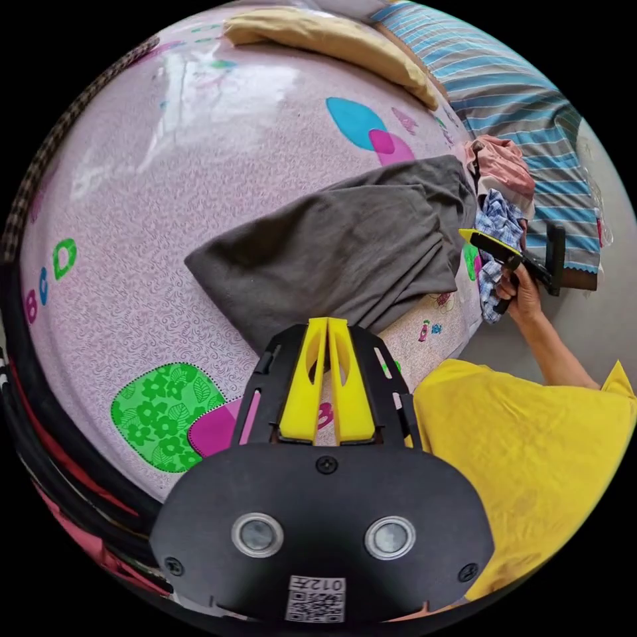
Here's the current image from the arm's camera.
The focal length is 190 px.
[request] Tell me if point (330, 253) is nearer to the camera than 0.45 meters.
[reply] Yes.
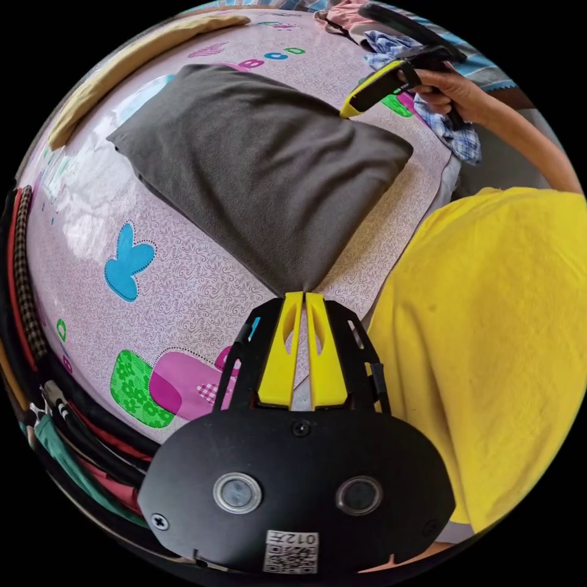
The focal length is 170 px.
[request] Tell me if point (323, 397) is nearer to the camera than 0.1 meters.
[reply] Yes.
